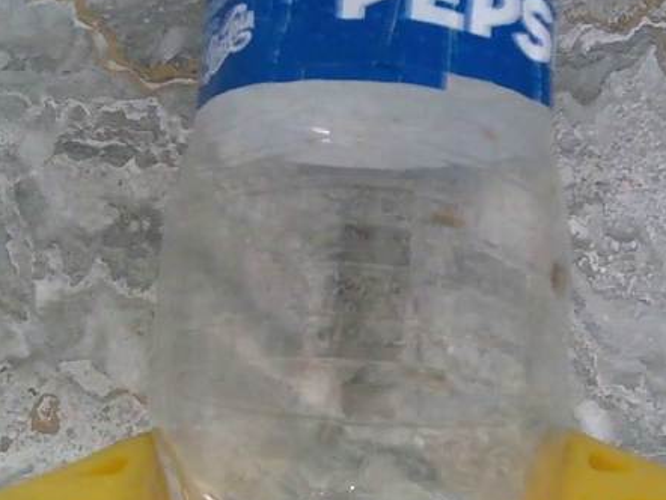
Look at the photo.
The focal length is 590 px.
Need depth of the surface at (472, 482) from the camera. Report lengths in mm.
124

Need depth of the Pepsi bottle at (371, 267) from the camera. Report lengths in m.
0.127

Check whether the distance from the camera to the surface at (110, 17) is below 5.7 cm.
No

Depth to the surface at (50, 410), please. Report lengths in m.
0.130

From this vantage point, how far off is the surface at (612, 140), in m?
0.125

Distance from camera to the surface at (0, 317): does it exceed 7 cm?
Yes

